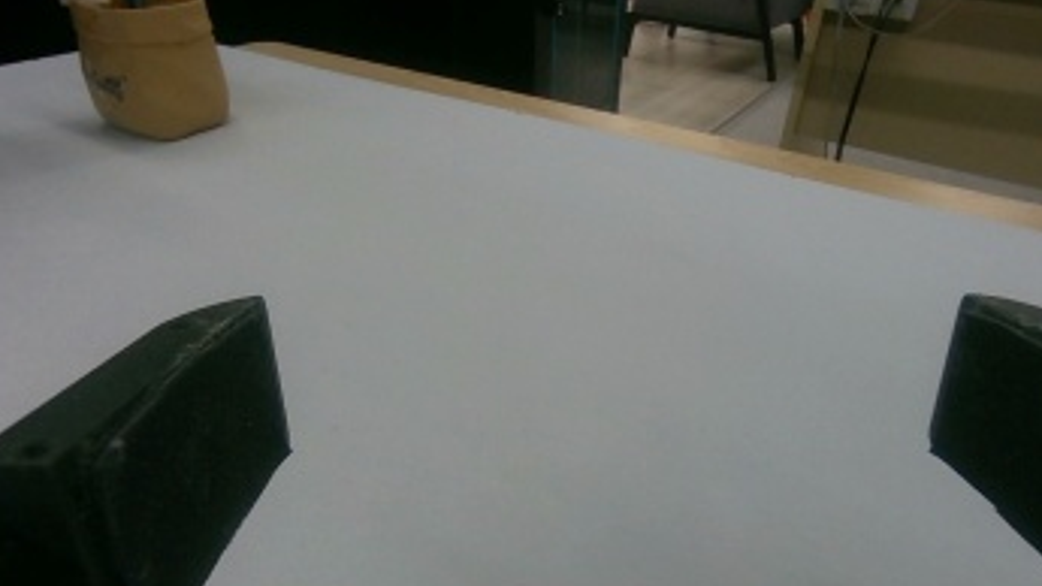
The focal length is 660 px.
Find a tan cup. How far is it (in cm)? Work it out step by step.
Pixel: (146, 46)
Opposite edges: (87, 75), (213, 44)
Size in the image = sqrt((213 - 87)**2 + (75 - 44)**2) = 130 px
Actual size ~ 7.6 cm
Distance from the camera = focal length * actual size / size in the image = 660 * 7.6 / 130 = 38.6 cm
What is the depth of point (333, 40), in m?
1.373
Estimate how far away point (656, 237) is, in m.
0.335
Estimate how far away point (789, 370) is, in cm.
25.0
